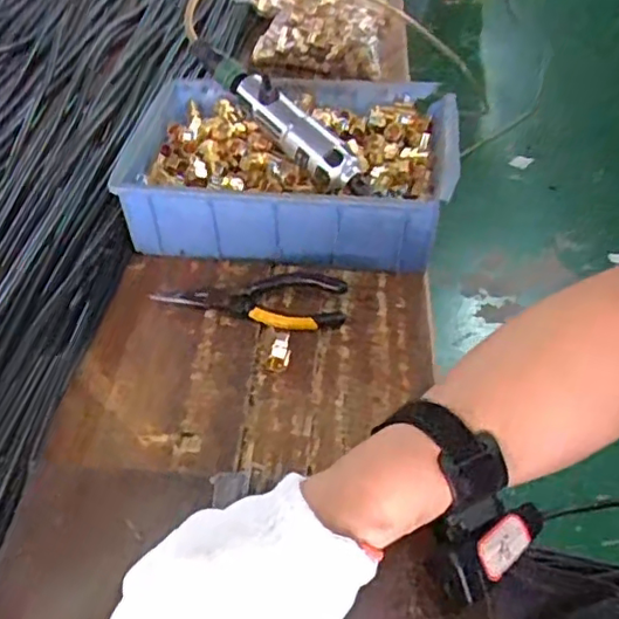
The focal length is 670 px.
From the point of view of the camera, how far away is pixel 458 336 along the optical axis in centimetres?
154.2

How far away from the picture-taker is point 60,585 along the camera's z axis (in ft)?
1.329

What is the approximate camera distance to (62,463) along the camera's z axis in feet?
1.578

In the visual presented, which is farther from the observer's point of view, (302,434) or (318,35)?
(318,35)

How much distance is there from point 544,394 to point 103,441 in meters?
0.306

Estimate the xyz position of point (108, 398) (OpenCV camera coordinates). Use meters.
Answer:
(-0.157, 0.070, 0.520)

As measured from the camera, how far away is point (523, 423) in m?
0.383

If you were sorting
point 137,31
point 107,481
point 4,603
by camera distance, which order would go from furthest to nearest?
point 137,31
point 107,481
point 4,603

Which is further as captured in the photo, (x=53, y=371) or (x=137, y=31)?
(x=137, y=31)

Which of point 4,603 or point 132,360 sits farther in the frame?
point 132,360

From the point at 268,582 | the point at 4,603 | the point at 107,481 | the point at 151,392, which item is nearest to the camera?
the point at 268,582

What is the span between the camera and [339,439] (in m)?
0.491

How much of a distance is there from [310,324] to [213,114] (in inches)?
10.94

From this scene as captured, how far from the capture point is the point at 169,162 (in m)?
0.634

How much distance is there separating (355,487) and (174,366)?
23.4 centimetres

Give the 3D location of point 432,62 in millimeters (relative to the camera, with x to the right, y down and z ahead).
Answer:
(194, -391, 1076)

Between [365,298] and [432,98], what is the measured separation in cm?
24.3

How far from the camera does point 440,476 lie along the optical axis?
0.361 meters

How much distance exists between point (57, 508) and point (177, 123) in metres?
0.390

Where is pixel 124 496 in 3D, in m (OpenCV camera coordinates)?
(-0.123, 0.125, 0.444)

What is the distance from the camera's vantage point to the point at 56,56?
875 millimetres

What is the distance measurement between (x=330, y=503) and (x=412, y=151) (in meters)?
0.398

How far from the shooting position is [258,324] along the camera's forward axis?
56.8 cm
